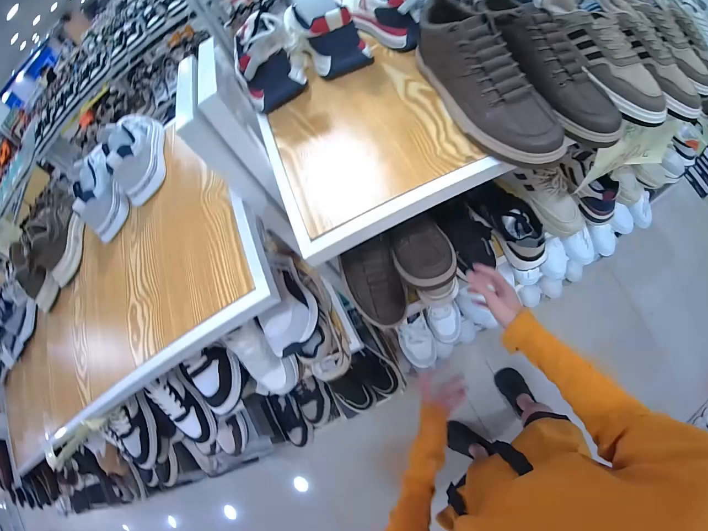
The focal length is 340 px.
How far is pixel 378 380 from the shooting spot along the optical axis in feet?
3.250

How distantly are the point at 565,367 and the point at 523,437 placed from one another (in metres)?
0.263

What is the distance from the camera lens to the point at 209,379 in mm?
573

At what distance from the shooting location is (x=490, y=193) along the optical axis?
0.688 metres

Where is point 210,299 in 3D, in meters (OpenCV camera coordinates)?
(-0.179, 0.039, 0.392)

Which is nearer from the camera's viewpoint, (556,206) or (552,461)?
(552,461)

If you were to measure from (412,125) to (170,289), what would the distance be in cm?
38.7

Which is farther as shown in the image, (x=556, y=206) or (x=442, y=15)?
(x=556, y=206)

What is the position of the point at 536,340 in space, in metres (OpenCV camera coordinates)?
(0.258, 0.106, 0.424)

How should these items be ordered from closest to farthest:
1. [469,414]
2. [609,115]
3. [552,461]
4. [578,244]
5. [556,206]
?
[609,115] → [552,461] → [556,206] → [578,244] → [469,414]

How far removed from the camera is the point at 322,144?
43.0 centimetres

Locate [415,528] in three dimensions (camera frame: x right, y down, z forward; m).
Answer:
(0.077, 0.395, 0.389)

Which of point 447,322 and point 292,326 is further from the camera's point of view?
point 447,322

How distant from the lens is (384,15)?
1.424 ft

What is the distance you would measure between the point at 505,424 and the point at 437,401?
2.983 ft

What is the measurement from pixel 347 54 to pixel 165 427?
91.9 cm

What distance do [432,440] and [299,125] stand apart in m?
0.530

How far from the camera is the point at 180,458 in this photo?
979 millimetres

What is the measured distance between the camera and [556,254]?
941 millimetres

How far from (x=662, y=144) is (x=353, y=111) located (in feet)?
2.073

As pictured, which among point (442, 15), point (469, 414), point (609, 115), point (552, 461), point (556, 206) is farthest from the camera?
point (469, 414)

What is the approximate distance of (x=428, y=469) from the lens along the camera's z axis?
1.525 feet

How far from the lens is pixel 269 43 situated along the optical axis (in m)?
0.390
